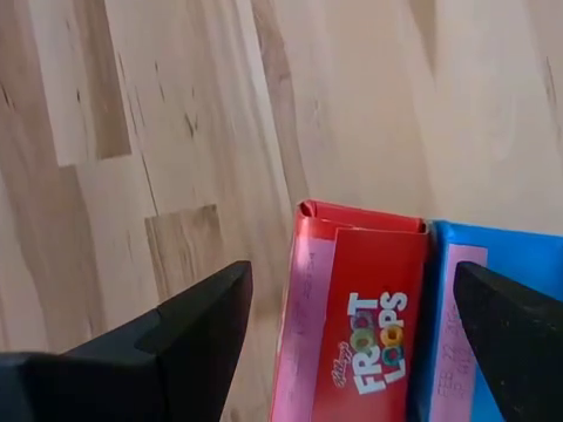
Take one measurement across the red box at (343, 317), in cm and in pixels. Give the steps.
Real span ≈ 3.9 cm
Edges: (284, 310), (414, 327)
Span in pixels = √((414 - 284)² + (327 - 310)²) = 131 px
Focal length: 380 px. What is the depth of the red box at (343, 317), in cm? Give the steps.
Depth = focal length · real span / span in pixels = 380 · 3.9 / 131 = 11.3 cm
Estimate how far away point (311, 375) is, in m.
0.108
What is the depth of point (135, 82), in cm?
23.3
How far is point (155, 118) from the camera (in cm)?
23.3
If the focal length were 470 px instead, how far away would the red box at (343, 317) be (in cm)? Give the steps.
Depth = focal length · real span / span in pixels = 470 · 3.9 / 131 = 14.0 cm
